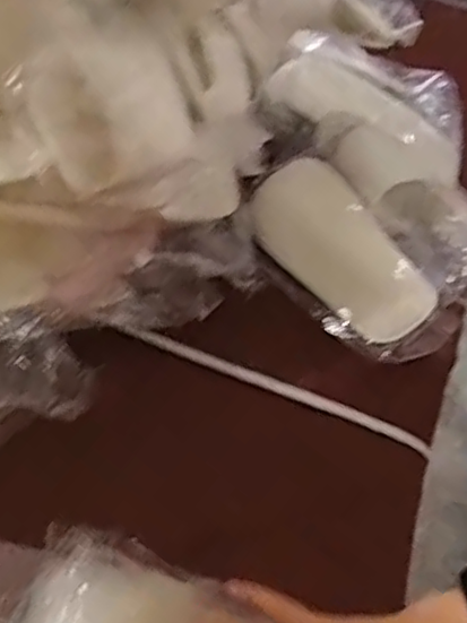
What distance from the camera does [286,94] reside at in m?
0.84

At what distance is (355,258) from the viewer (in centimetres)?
71.8

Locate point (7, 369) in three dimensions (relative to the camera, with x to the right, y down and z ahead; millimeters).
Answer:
(-186, 48, 611)

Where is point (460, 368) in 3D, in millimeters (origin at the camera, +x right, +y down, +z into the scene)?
(499, 125, 1638)

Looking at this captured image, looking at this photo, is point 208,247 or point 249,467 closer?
point 249,467

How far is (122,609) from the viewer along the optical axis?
19.63 inches

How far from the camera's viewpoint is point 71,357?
2.073ft

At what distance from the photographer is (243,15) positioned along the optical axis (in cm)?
74.2

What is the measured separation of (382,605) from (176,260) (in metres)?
0.34

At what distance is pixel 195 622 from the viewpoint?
0.51 m

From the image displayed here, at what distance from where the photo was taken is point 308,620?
1.670ft

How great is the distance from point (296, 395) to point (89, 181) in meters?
0.27

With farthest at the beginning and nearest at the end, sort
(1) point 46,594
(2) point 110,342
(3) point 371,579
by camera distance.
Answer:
(2) point 110,342, (3) point 371,579, (1) point 46,594

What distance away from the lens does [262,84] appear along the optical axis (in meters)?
0.82

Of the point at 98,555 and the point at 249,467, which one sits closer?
the point at 98,555

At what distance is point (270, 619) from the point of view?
516 mm

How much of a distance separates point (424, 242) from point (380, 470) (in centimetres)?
22.6

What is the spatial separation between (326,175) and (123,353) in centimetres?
26.8

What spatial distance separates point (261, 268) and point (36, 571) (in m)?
0.35

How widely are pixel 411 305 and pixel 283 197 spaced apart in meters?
0.17

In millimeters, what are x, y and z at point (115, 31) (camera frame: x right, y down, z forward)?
(-100, -238, 642)

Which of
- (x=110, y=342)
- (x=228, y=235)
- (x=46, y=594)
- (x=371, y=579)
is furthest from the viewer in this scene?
(x=228, y=235)

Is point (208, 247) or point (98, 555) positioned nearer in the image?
point (98, 555)
